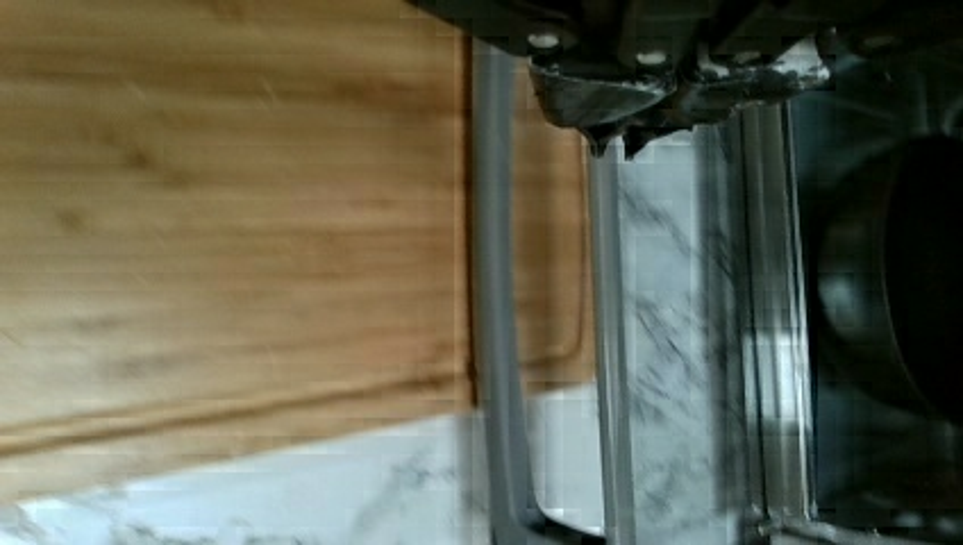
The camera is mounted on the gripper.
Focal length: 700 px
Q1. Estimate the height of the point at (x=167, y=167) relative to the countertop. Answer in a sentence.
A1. The point at (x=167, y=167) is 1.7 cm above the countertop.

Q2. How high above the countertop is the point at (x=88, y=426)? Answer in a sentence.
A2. Relative to the countertop, the height of the point at (x=88, y=426) is 1.6 cm.

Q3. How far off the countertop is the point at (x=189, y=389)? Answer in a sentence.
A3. The point at (x=189, y=389) is 1.8 cm above the countertop.

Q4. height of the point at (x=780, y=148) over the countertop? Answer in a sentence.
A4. Relative to the countertop, the height of the point at (x=780, y=148) is 4.6 cm.

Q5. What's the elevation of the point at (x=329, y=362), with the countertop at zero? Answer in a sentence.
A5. Measured up from the countertop, the point at (x=329, y=362) is at 1.9 cm.

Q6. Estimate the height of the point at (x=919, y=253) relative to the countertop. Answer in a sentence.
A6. The point at (x=919, y=253) is 10.5 cm above the countertop.

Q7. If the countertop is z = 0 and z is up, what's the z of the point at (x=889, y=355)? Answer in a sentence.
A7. Relative to the countertop, the height of the point at (x=889, y=355) is 9.1 cm.

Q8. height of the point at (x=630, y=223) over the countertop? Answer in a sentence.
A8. Relative to the countertop, the height of the point at (x=630, y=223) is 0.0 cm.

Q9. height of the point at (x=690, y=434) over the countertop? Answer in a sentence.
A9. The point at (x=690, y=434) is 0.0 cm above the countertop.

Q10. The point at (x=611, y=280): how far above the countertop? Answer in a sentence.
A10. Measured up from the countertop, the point at (x=611, y=280) is at 7.6 cm.

